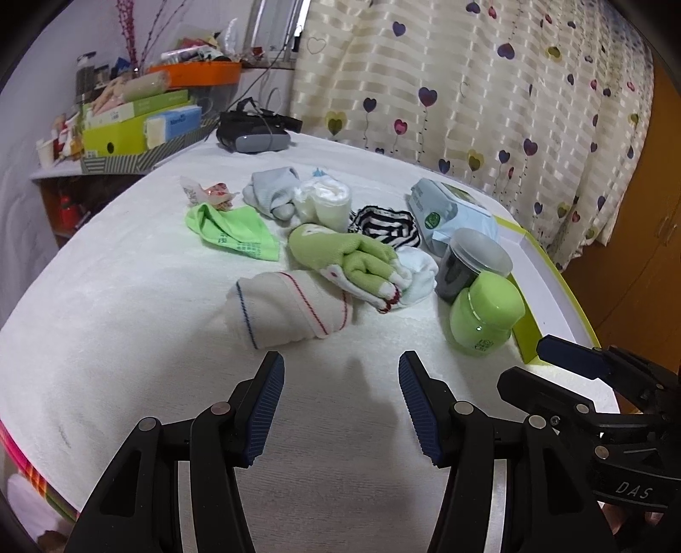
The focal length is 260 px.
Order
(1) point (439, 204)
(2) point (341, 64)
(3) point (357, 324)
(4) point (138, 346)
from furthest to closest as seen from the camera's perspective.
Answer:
(2) point (341, 64) > (1) point (439, 204) > (3) point (357, 324) > (4) point (138, 346)

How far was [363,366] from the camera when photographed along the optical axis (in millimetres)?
179

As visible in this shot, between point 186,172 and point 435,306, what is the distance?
0.40m

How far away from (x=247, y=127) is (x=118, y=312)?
0.40 meters

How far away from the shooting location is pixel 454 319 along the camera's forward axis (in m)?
0.21

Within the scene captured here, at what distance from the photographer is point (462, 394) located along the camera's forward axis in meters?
0.18

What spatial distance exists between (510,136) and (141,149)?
1.01 m

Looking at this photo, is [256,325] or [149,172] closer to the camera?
[256,325]

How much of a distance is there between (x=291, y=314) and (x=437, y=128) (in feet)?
2.56

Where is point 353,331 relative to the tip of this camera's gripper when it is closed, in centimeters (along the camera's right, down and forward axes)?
(1.1, -0.3, 6.9)

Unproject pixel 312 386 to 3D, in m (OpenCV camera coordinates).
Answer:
(-0.018, 0.062, 0.160)

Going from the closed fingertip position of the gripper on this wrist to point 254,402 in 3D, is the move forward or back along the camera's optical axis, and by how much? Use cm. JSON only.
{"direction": "back", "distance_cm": 5.0}

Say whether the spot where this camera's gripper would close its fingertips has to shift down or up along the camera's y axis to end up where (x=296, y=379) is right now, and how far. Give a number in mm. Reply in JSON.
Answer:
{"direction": "down", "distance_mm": 23}

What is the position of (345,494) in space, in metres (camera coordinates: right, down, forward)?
(0.003, 0.115, 0.114)

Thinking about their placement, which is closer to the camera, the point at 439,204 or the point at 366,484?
the point at 366,484

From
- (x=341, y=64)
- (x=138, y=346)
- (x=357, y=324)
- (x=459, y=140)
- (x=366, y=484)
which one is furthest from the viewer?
(x=459, y=140)

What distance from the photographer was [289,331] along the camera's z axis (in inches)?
6.11

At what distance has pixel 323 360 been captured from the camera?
0.17 m

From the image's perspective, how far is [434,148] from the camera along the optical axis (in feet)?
2.28

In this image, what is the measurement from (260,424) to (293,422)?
69 millimetres

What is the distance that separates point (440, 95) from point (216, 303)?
81.2 cm

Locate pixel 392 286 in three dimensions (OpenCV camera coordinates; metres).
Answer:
(0.030, -0.001, 0.150)

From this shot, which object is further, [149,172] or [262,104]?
[262,104]

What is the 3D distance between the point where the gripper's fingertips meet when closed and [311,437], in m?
0.06

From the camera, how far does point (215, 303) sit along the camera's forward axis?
18.6cm

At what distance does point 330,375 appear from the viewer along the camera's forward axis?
0.17 metres

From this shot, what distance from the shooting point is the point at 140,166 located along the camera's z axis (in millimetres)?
334
